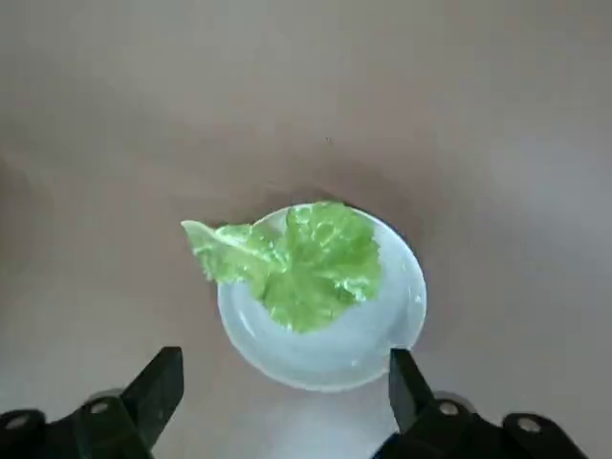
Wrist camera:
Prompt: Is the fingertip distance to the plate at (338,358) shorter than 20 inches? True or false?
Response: True

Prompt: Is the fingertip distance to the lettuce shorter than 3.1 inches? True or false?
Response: False

